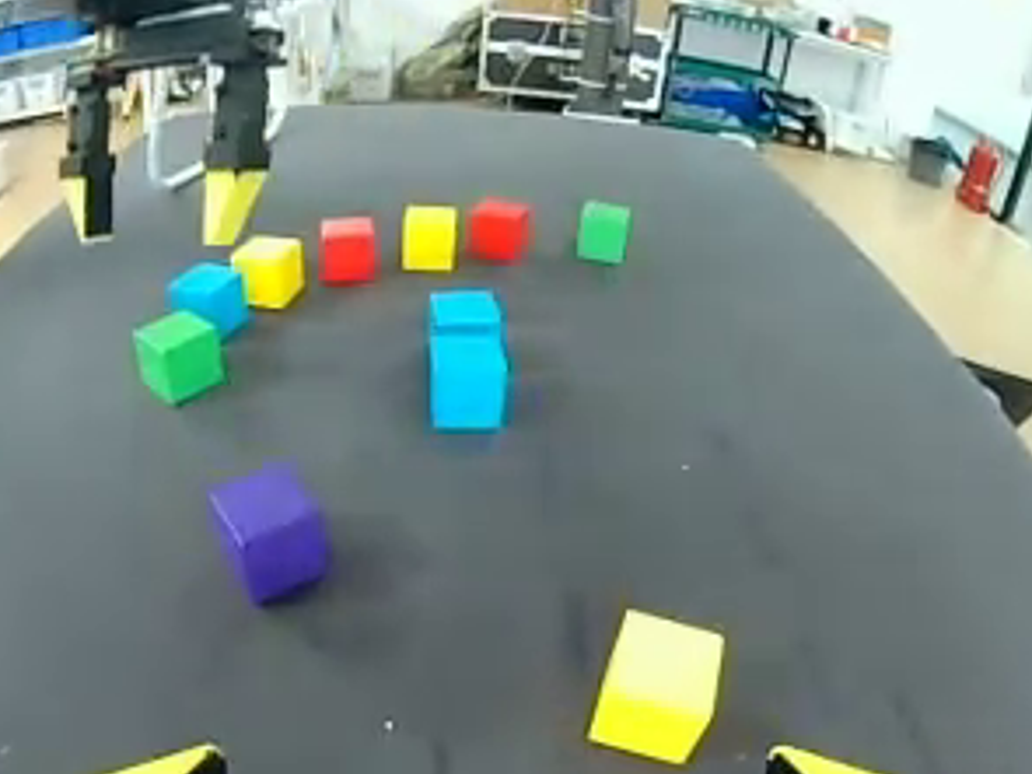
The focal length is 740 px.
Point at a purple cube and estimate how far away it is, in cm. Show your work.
Pixel: (264, 509)
Edge pixels: (248, 476), (300, 587)
Apparent size = sqrt((300 - 248)^2 + (587 - 476)^2) = 123 px
Real size ≈ 4.1 cm
Distance from the camera = focal length * real size / apparent size = 740 * 4.1 / 123 = 24.7 cm
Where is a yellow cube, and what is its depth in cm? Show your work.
Pixel: (659, 684)
Edge pixels: (607, 674), (716, 703)
Apparent size = sqrt((716 - 607)^2 + (703 - 674)^2) = 113 px
Real size ≈ 3.1 cm
Distance from the camera = focal length * real size / apparent size = 740 * 3.1 / 113 = 20.3 cm
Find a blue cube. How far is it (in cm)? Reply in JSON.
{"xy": [208, 288], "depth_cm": 33.7}
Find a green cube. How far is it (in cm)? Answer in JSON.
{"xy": [176, 351], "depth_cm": 29.8}
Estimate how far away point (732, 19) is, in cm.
344.5
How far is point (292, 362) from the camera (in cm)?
34.6
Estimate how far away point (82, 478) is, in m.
0.27
